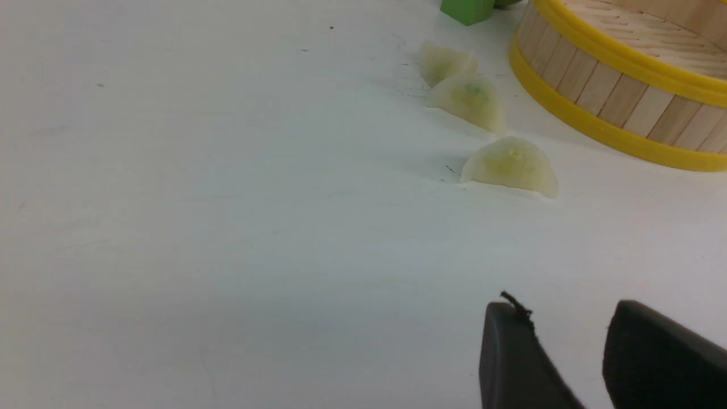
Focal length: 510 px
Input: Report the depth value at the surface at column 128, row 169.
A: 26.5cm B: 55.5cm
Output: A
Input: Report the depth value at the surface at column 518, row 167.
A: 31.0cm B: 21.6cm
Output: A
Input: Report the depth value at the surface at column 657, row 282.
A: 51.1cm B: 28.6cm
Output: B
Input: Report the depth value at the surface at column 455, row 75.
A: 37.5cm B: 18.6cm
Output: A
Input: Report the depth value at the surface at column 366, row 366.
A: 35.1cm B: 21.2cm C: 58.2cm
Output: B
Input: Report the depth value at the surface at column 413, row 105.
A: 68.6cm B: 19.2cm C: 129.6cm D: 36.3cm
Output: D
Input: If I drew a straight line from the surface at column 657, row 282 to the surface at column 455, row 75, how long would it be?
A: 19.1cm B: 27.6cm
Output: A
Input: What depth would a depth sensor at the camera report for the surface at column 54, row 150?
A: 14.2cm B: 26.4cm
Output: B
